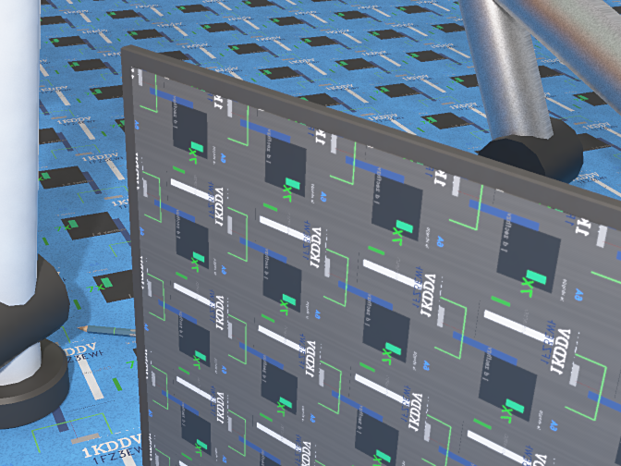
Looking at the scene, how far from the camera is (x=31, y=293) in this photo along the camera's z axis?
88.4 cm

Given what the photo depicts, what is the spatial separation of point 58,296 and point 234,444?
37.5 cm

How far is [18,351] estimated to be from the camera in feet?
2.90

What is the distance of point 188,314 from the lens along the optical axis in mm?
577

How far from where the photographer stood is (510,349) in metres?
0.43

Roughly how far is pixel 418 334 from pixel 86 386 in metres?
0.58

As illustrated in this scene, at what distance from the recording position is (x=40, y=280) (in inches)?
35.35

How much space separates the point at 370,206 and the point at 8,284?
1.621 feet

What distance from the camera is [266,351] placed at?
542 mm

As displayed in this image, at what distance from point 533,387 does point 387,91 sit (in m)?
1.38

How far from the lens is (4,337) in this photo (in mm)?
856

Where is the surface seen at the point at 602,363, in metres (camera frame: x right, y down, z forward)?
(0.120, 0.054, 0.404)

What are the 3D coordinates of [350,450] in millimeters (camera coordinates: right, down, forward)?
(22, 116, 525)

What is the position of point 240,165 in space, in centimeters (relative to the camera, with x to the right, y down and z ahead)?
(-3.6, -3.5, 50.5)

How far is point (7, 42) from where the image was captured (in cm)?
73.9

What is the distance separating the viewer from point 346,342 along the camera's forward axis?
0.50m
